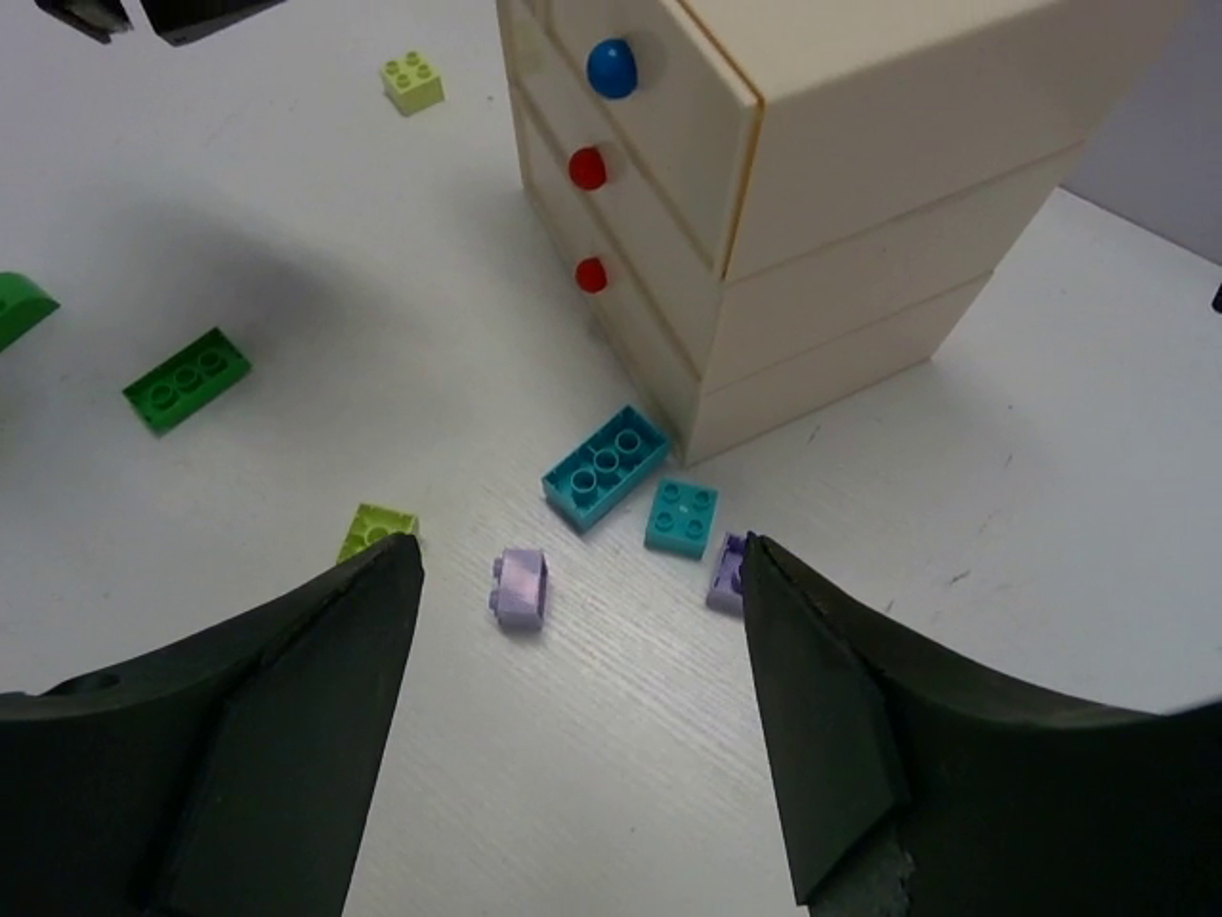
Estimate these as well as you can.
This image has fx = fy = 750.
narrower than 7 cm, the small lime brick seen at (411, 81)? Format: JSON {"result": true}
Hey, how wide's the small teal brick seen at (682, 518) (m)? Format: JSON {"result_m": 0.031}
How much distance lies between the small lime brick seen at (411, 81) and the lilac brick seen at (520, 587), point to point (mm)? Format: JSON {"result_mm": 374}
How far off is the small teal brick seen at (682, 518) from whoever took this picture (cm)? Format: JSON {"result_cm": 38.4}
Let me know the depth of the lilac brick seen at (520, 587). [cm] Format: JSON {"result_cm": 35.5}
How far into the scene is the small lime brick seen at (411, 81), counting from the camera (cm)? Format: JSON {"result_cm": 51.4}
